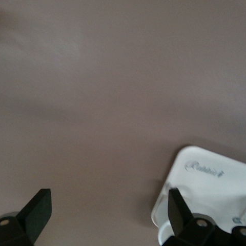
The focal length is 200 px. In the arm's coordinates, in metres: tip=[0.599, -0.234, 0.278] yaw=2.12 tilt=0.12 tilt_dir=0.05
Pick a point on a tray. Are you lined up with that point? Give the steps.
Tray: pixel (212, 185)
Where the gripper would land: (124, 129)
Gap right in the image ≈ 0.203 m
Gap up in the image ≈ -0.132 m
Image right, in the arm's axes = (cos(yaw), sin(yaw)) = (cos(2.12), sin(2.12)) = (-0.522, 0.853)
Image up, in the arm's axes = (-sin(yaw), cos(yaw)) = (-0.853, -0.522)
Move = gap right × image right + gap up × image up = 0.203 × (-0.522, 0.853) + (-0.132) × (-0.853, -0.522) = (0.007, 0.242) m
New position = tip + move = (0.599, -0.234) + (0.007, 0.242) = (0.606, 0.008) m
Distance to move = √(0.007² + 0.242²) = 0.242 m
Lined up (within 0.02 m)? 0.242 ≥ 0.02, so no
